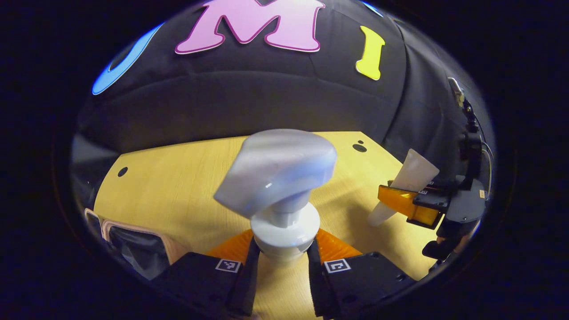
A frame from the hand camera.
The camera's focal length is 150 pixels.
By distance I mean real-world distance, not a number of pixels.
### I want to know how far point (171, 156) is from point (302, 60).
51 centimetres

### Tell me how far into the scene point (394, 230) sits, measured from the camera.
22 centimetres

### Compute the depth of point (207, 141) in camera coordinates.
44 centimetres

